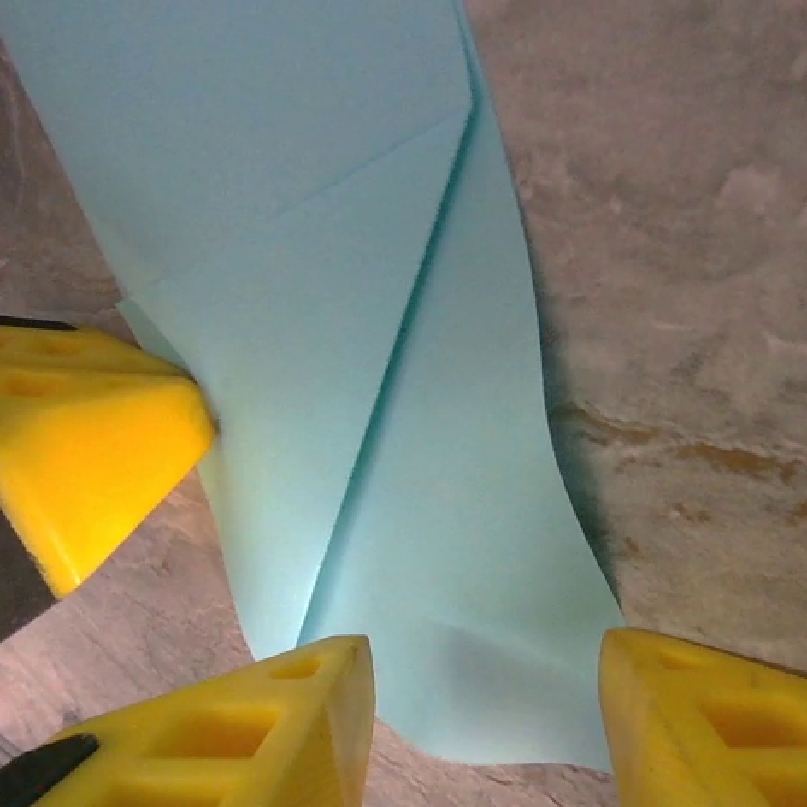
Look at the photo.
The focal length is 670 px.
(1) Please report the left/right offset of the paper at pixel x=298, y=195 from the gripper. In metres, please. Number only. Use signs: + is right.
Solution: -0.028
(2) tcp to the paper along the approach axis, how far
In metres, please. Number only.
Solution: 0.034
(3) Vertically, in the tool's frame, how far is it from the tool tip's line to the paper, in metres? Number only. Use signs: + is up.
Solution: +0.059
